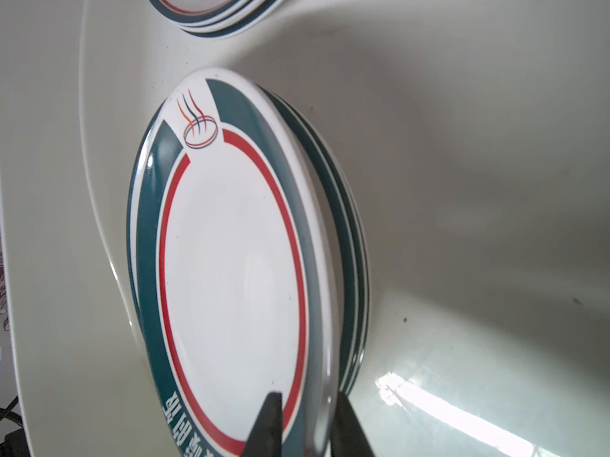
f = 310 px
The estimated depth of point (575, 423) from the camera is 9.7 cm.
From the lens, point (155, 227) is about 19.1 cm away.
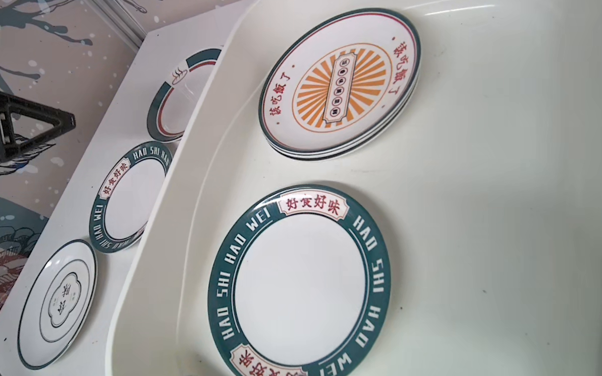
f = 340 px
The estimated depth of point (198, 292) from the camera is 34.6 cm.
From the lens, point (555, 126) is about 29.6 cm away.
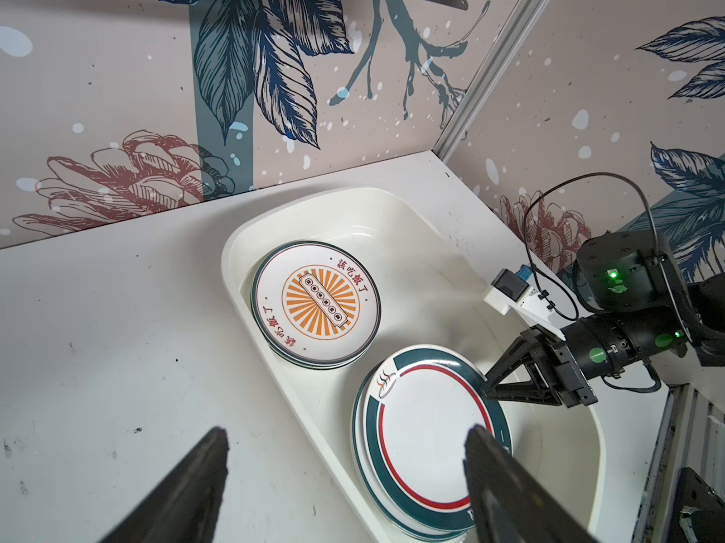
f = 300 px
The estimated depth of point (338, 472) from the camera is 25.9 cm.
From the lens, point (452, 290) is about 50.4 cm away.
